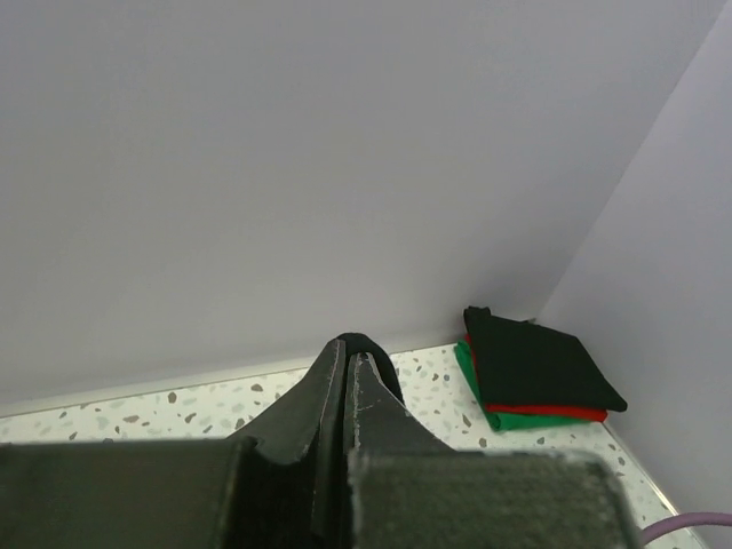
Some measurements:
distance camera to the spot at (x=323, y=62) (metres):
0.495
z offset the spot at (x=177, y=253) from the spot at (x=297, y=437) (metres):
0.508
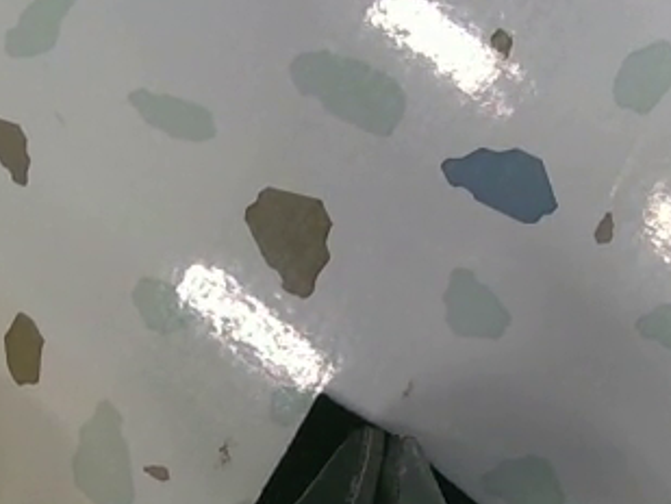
distance camera to the spot at (x=181, y=194) (metres):
0.157
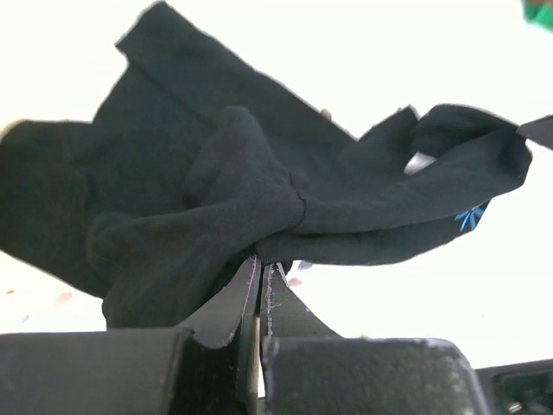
distance camera to the spot at (x=160, y=15) (metres):
0.367
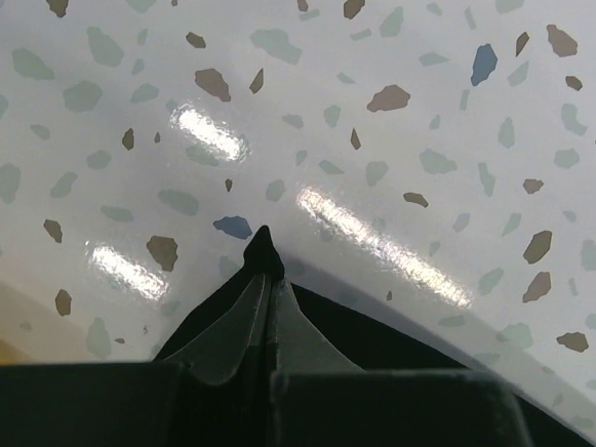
distance camera to the spot at (x=342, y=270) (metres):
0.214
